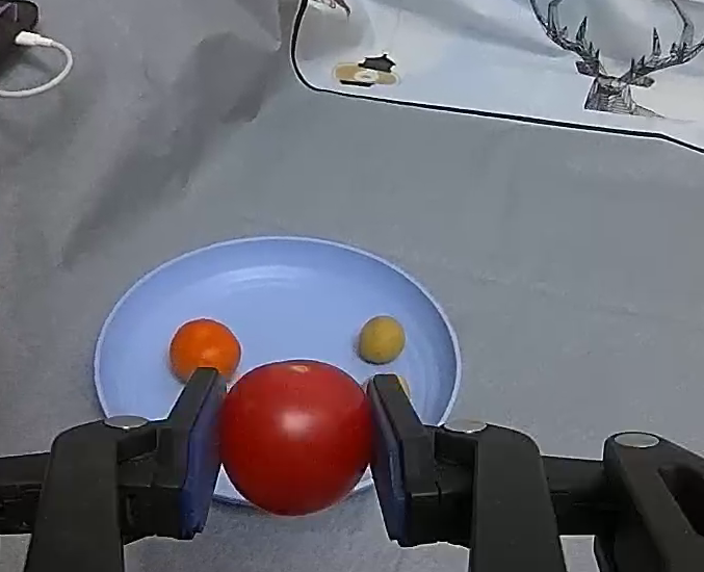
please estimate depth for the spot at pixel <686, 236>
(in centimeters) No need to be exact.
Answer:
It's about 54 centimeters away.
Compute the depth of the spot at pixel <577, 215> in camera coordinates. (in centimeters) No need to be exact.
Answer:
It's 56 centimeters away.
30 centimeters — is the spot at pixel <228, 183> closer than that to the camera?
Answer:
no
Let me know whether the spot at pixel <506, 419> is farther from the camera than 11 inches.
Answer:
yes
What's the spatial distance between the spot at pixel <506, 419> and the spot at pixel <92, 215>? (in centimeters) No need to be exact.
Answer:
The distance is about 28 centimeters.
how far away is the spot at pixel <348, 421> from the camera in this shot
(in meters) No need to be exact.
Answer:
Maybe 0.13 meters.
